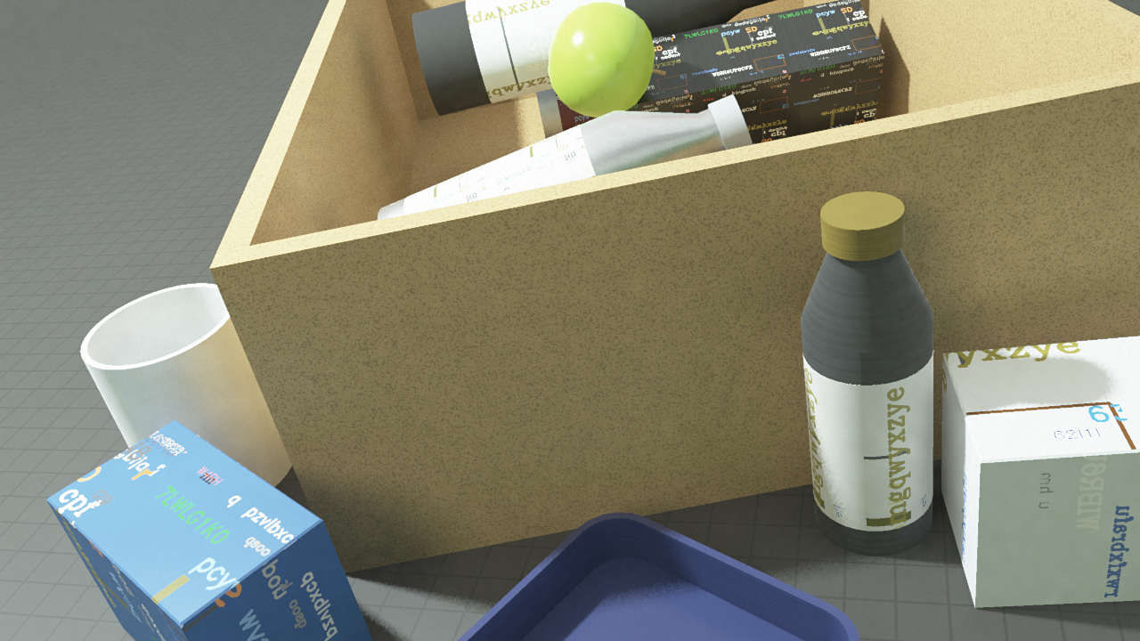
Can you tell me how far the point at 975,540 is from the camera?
1.311 feet

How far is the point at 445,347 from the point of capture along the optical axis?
436 mm

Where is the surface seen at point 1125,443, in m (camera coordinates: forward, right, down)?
(0.370, 0.196, 0.044)

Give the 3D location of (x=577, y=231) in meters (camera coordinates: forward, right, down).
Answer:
(0.413, 0.003, -0.035)

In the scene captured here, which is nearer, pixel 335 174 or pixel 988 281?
pixel 988 281

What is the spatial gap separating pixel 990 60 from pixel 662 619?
0.363 metres

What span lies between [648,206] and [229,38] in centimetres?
115.7

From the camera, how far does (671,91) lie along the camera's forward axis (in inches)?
28.06

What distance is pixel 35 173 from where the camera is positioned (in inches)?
42.50

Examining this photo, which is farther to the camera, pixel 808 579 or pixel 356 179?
pixel 356 179

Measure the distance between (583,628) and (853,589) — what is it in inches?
4.47

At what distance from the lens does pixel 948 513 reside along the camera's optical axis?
460mm

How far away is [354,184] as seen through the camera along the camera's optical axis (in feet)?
2.122

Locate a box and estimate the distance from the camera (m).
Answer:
[205,548], 0.404 m

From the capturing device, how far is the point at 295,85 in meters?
0.592

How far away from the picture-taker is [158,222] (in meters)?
0.908

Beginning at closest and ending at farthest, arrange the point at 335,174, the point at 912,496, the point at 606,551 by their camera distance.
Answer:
the point at 912,496
the point at 606,551
the point at 335,174

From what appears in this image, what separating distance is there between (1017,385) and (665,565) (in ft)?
0.535
